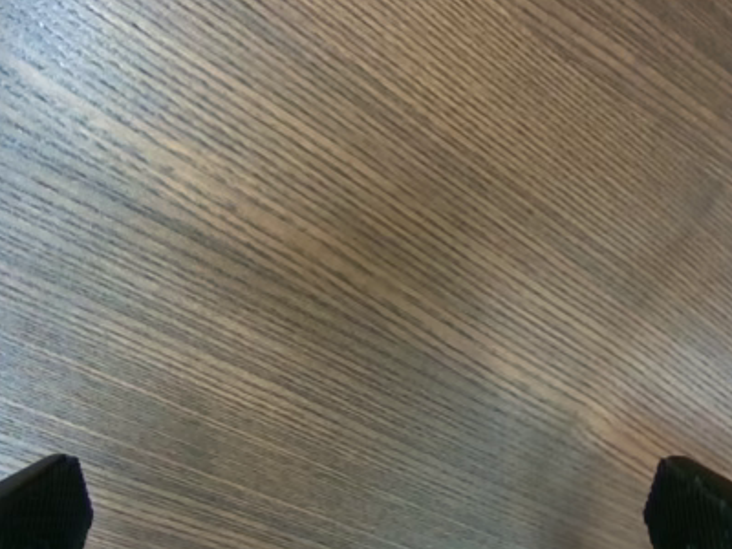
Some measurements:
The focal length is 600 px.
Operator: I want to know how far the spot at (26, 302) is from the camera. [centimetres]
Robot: approx. 15.6 cm
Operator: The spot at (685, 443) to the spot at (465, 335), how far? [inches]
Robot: approx. 3.9 in
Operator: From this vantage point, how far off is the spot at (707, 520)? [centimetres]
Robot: approx. 7.9 cm
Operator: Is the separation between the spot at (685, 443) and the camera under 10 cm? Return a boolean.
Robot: false
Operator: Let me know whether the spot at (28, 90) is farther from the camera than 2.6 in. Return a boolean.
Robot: true
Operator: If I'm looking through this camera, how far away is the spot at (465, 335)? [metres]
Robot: approx. 0.186 m
